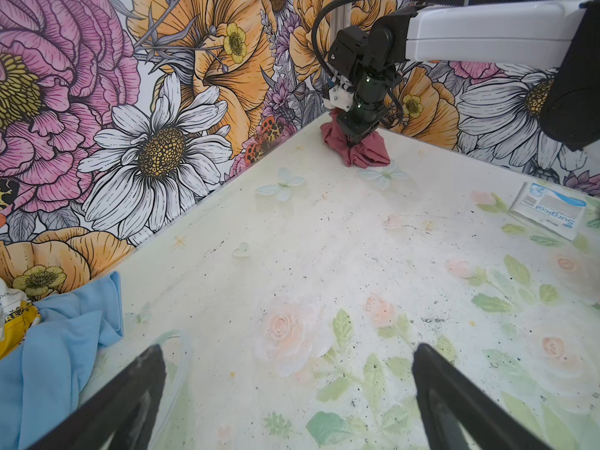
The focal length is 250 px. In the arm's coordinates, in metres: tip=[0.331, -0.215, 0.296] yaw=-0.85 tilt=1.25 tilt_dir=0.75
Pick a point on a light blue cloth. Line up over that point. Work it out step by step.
Light blue cloth: pixel (10, 405)
Going straight down, the gripper lands at: (314, 446)
Offset right in the image ≈ -0.344 m
Offset up in the image ≈ 0.036 m
Image right, in the arm's axes = (cos(yaw), sin(yaw)) = (cos(-0.85), sin(-0.85)) = (0.660, -0.751)
Image up, in the arm's axes = (-sin(yaw), cos(yaw)) = (0.751, 0.660)
Move = offset right × image right + offset up × image up = -0.344 × (0.660, -0.751) + 0.036 × (0.751, 0.660) = (-0.200, 0.282) m
Goal = tip + move = (0.331, -0.215) + (-0.200, 0.282) = (0.131, 0.067) m
Length of the move = √((-0.200)² + 0.282²) = 0.346 m
Already lined up (within 0.02 m)? 0.346 ≥ 0.02, so no
